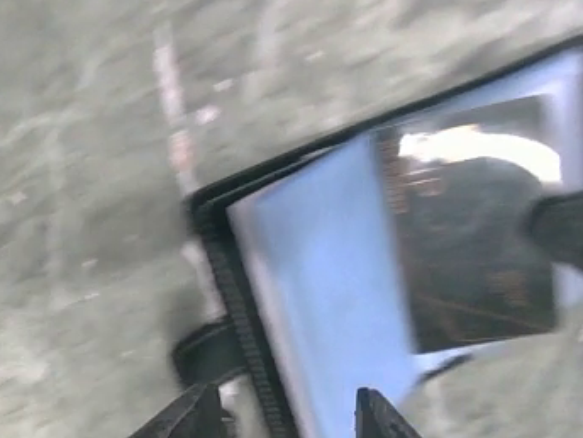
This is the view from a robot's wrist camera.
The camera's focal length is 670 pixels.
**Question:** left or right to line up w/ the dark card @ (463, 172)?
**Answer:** right

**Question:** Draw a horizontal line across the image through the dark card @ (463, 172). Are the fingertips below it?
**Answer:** Yes.

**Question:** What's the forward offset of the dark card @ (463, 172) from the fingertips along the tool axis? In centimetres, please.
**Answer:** About 9.6cm along the axis.

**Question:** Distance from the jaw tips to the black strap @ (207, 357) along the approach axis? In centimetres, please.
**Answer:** The black strap @ (207, 357) is 4.3cm ahead.

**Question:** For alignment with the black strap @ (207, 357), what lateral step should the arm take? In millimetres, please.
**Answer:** 35mm to the left, approximately.

